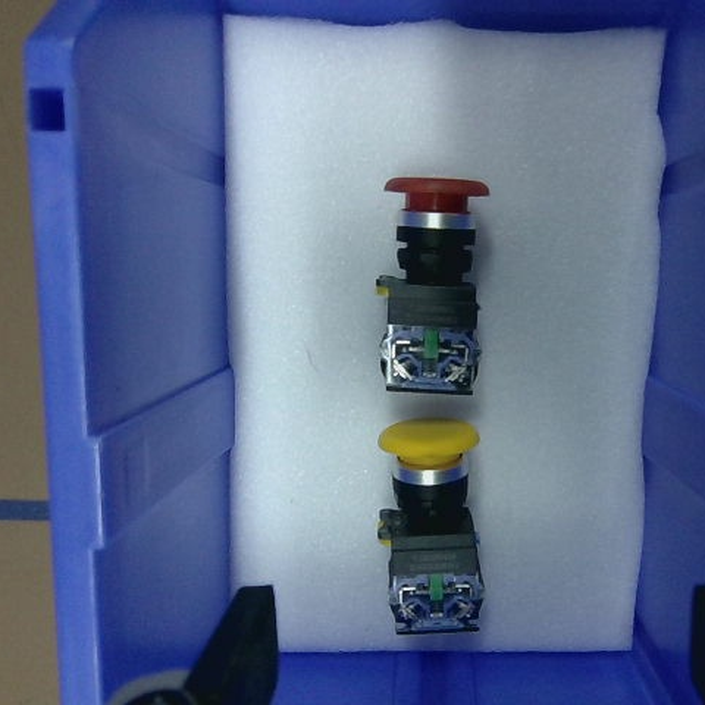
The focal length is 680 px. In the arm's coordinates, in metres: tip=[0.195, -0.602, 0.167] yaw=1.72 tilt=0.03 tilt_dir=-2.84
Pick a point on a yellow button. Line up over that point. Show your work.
Yellow button: pixel (431, 444)
Going straight down, the gripper lands at: (473, 484)
Offset right in the picture ≈ -0.016 m
Offset up in the picture ≈ 0.018 m
Picture right, in the arm's axes = (cos(yaw), sin(yaw)) = (cos(1.72), sin(1.72)) = (-0.149, 0.989)
Picture up, in the arm's axes = (-sin(yaw), cos(yaw)) = (-0.989, -0.149)
Move = offset right × picture right + offset up × picture up = -0.016 × (-0.149, 0.989) + 0.018 × (-0.989, -0.149) = (-0.015, -0.019) m
New position = tip + move = (0.195, -0.602) + (-0.015, -0.019) = (0.180, -0.621) m
Length of the move = √((-0.015)² + (-0.019)²) = 0.024 m
Lined up to begin with (within 0.02 m)? 0.024 ≥ 0.02, so no
